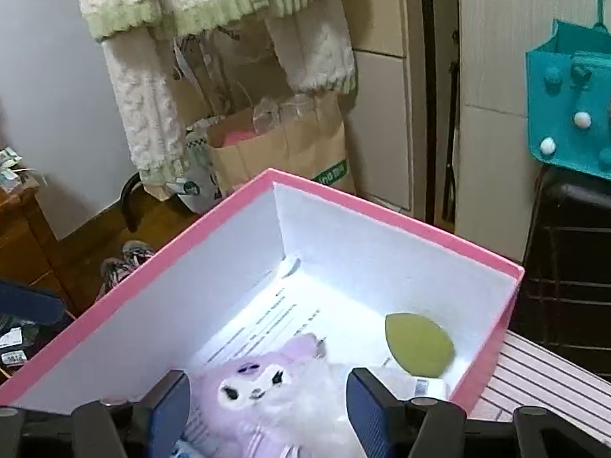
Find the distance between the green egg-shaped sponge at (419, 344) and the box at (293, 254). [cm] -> 13.8 cm
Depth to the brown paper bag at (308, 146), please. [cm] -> 110.8 cm
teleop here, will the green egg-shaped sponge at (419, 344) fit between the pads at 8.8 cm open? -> yes
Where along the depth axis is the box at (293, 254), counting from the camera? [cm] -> 42.6 cm
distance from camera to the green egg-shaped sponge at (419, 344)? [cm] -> 34.1 cm
